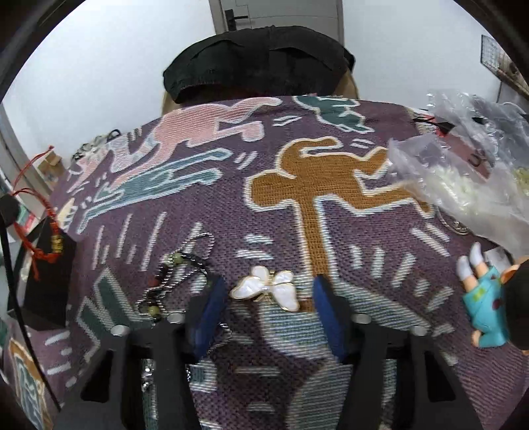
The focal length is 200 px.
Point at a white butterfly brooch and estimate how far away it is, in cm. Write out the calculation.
Position in the image: (278, 285)
Opposite edges: (240, 279), (296, 292)
Size in the image = sqrt((296 - 240)^2 + (292 - 279)^2) = 57 px
True size: about 3.7 cm
Depth = focal length * true size / size in the image = 200 * 3.7 / 57 = 13.0 cm
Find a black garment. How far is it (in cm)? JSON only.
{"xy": [294, 60], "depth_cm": 34.2}
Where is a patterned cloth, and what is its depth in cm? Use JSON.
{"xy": [285, 178], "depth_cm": 18.4}
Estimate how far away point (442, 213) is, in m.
0.138
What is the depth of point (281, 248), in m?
0.143
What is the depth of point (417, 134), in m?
0.218
